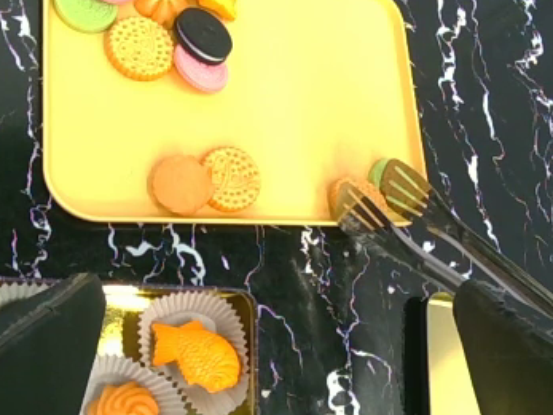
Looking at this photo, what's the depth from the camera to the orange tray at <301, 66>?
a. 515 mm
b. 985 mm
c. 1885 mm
a
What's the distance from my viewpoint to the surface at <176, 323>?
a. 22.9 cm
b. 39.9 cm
b
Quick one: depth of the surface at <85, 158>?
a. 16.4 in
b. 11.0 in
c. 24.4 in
a
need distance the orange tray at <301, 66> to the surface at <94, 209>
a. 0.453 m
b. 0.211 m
b
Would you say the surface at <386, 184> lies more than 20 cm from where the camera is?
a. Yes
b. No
a
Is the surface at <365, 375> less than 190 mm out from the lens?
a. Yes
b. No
b
